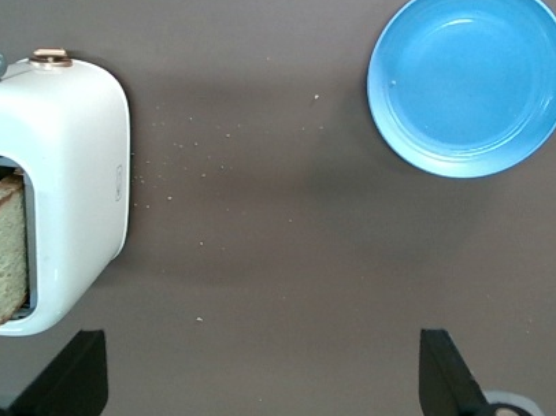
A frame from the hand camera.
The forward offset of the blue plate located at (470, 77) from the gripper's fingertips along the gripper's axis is 38.2 centimeters.
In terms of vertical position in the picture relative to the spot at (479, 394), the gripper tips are further up.
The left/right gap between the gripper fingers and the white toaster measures 18.0 centimeters left.
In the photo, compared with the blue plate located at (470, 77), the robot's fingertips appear lower.
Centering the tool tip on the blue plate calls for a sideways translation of 18.3 centimeters right.
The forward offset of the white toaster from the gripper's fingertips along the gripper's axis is 26.3 centimeters.
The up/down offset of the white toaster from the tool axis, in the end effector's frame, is 2.7 centimeters up.
